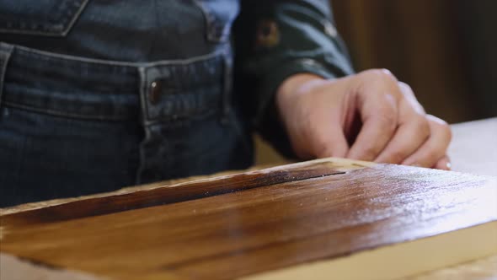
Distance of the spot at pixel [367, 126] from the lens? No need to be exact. Approximately 48 centimetres
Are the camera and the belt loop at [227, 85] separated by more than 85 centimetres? No
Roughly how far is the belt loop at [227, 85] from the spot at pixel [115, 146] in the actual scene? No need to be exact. Approximately 9 centimetres
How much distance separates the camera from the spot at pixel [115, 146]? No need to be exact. Approximately 53 centimetres
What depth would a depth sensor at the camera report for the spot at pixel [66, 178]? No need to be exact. Approximately 52 centimetres
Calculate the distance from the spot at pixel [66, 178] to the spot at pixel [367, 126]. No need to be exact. Approximately 18 centimetres
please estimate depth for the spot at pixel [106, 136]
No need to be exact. Approximately 53 centimetres
